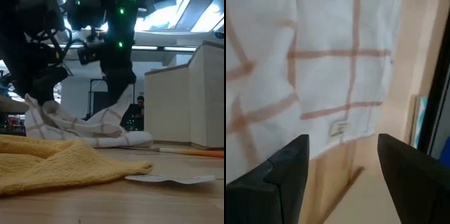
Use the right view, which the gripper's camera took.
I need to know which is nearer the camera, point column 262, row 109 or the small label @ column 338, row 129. Point column 262, row 109, I think.
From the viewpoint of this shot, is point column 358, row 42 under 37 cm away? yes
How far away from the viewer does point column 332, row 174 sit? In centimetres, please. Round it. It's roughly 25 cm from the lens.
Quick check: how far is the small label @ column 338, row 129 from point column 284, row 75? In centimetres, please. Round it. About 9 cm, straight-line.
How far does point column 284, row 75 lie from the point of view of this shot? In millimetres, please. Roughly 180 mm from the viewpoint.
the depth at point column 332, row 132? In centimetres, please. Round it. It's roughly 23 cm from the lens.
